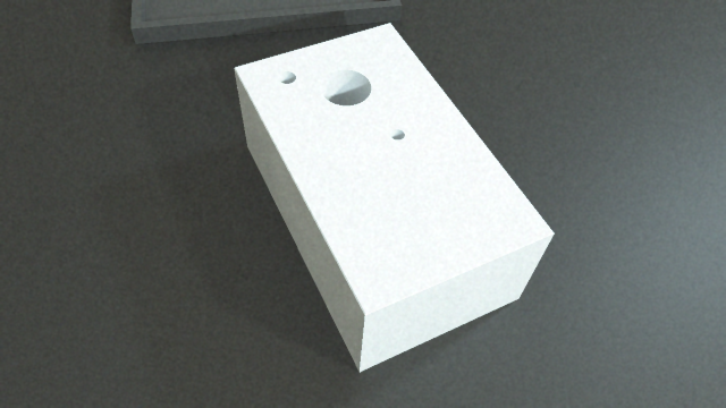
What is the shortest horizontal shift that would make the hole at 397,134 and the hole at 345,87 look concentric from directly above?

3.6 centimeters

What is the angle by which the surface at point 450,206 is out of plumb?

90°

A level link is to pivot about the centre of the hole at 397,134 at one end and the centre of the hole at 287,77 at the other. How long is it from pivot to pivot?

6.0 centimeters

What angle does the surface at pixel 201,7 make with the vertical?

90°

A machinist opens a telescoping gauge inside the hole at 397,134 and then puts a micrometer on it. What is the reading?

0.6 centimeters

